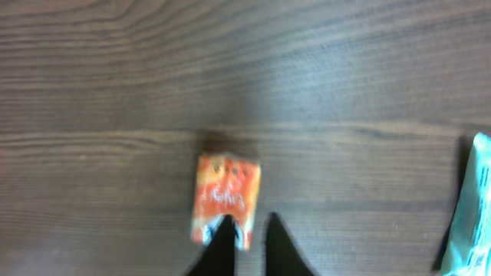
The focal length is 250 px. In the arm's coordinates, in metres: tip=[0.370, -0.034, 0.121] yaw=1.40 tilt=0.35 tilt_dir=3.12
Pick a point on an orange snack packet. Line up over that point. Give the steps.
Orange snack packet: at (229, 175)
Spot straight below the gripper: (251, 166)
Gap right in the image ≈ -0.018 m
Gap up in the image ≈ -0.007 m
Image right, in the arm's axes = (cos(yaw), sin(yaw)) = (cos(1.40), sin(1.40)) = (0.170, 0.985)
Image up, in the arm's axes = (-sin(yaw), cos(yaw)) = (-0.985, 0.170)
Move = gap right × image right + gap up × image up = -0.018 × (0.170, 0.985) + (-0.007) × (-0.985, 0.170) = (0.004, -0.019) m
New position = tip + move = (0.370, -0.034) + (0.004, -0.019) = (0.374, -0.053) m
Length of the move = √(0.004² + (-0.019)²) = 0.019 m
Lined up to begin with (within 0.02 m)? 0.019 < 0.02, so yes
